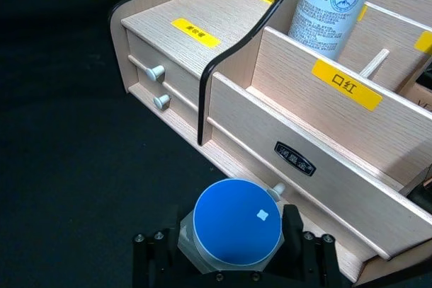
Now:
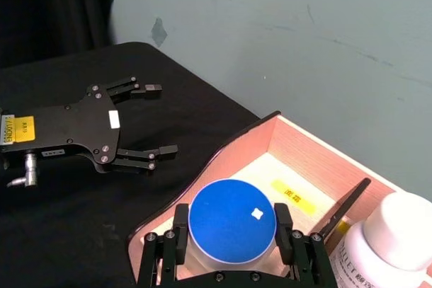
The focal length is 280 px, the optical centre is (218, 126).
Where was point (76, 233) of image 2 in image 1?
[61, 61]
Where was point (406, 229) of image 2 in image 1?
out of view
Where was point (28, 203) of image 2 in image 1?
[10, 41]
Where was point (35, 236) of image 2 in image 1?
[21, 63]
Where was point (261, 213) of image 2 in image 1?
moved
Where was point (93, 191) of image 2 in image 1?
[74, 33]
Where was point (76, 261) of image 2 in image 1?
[65, 79]
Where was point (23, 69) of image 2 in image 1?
out of view
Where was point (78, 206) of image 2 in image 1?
[60, 43]
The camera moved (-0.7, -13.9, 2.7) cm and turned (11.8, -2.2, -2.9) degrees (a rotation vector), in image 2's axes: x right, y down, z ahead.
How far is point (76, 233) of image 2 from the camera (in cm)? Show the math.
In image 1: (61, 61)
Lens distortion: small
Corrected for the turn = (61, 61) rotated by (-11.8, 2.2, 2.9) degrees = (81, 113)
Shift in y = 113 - 233 = -120 px
Pixels from centre = 113 - 126 = -13 px
Depth = (focal length × move down - pixels from centre × move ahead) / shift = (280 × (-13.9) - (-13) × 2.7) / (-120) = (-3892 - (-35.1)) / (-120) = -3856.9 / (-120) = 32.1 cm
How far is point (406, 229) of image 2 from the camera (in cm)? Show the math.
In image 1: out of view, so can't triangulate
Depth by eye ≈ 14.1 cm
